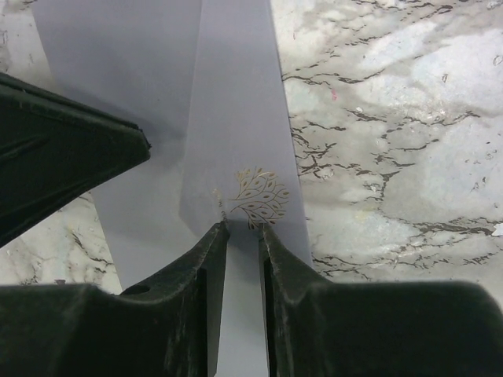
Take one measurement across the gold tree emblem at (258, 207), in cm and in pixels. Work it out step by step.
Physical size ≈ 2.8 cm
Edges: (256, 228), (264, 172)
Size in pixels = sqrt((264 - 256)^2 + (228 - 172)^2) = 57 px
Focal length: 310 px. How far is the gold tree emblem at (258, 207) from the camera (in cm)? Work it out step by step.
Depth = focal length * physical size / size in pixels = 310 * 2.8 / 57 = 15.2 cm
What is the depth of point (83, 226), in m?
0.174
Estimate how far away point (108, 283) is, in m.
0.181
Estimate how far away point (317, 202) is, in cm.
14.5
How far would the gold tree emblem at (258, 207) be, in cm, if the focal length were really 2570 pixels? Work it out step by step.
Depth = focal length * physical size / size in pixels = 2570 * 2.8 / 57 = 126.2 cm
